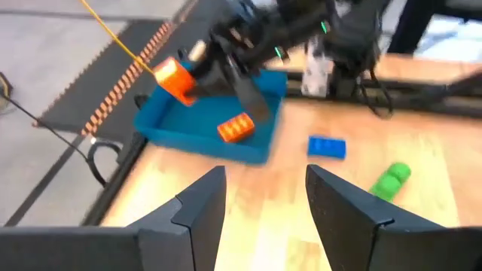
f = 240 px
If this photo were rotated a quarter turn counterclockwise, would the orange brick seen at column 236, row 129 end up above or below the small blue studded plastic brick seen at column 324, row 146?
below
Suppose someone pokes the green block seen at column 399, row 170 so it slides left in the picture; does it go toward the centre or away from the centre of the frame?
toward the centre
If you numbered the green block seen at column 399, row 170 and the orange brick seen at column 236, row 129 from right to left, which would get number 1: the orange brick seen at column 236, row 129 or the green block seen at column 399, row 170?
the green block
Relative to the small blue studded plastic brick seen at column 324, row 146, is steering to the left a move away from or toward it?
away from
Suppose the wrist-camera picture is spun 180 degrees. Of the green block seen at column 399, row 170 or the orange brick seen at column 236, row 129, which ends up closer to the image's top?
the green block
